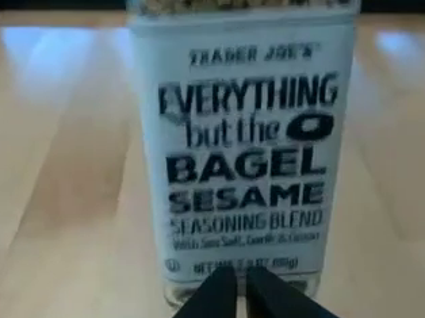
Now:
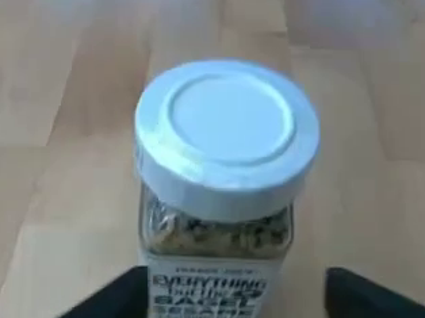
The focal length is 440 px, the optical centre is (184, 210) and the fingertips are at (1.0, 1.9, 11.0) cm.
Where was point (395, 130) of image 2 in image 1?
[404, 206]
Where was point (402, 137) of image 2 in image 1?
[413, 213]
